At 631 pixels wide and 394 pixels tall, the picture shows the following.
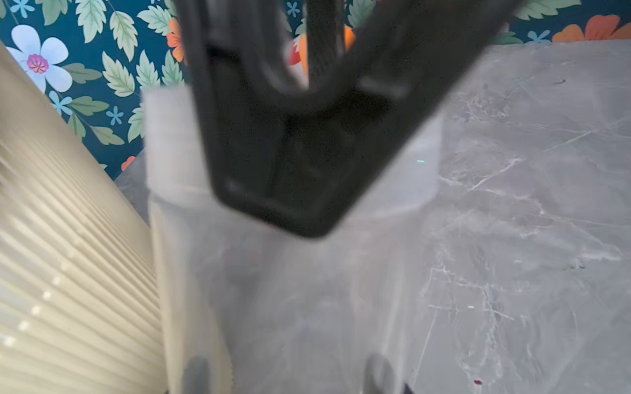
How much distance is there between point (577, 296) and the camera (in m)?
0.266

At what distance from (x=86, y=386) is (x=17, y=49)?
46.9cm

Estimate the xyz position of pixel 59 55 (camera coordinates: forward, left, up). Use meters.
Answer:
(0.454, 0.380, 0.197)

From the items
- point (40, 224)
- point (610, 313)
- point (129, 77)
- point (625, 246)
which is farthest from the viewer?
point (129, 77)

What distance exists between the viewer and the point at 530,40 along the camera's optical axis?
51.0 centimetres

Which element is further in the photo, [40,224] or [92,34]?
[92,34]

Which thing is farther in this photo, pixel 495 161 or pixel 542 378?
pixel 495 161

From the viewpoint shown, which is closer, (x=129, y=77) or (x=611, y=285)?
(x=611, y=285)

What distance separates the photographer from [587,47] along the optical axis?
431 mm

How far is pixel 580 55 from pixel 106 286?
0.551m

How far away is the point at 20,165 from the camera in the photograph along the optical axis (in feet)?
0.449

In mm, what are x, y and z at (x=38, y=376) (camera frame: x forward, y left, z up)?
(145, 127, -77)

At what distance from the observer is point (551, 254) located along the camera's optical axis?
289 millimetres

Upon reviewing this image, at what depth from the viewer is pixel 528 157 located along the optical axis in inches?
13.94

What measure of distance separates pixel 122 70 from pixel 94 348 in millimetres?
504

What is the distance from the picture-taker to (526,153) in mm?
358

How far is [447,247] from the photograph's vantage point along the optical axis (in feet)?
1.030

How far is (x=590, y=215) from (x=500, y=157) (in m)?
0.091

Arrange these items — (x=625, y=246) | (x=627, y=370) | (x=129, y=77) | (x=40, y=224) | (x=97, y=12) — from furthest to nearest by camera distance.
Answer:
(x=129, y=77) → (x=97, y=12) → (x=625, y=246) → (x=627, y=370) → (x=40, y=224)

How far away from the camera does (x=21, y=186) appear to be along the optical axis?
0.445 ft

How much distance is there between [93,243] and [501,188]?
1.141ft

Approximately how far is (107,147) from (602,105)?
2.258 feet

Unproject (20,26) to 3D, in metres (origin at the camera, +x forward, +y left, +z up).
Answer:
(0.410, 0.401, 0.217)
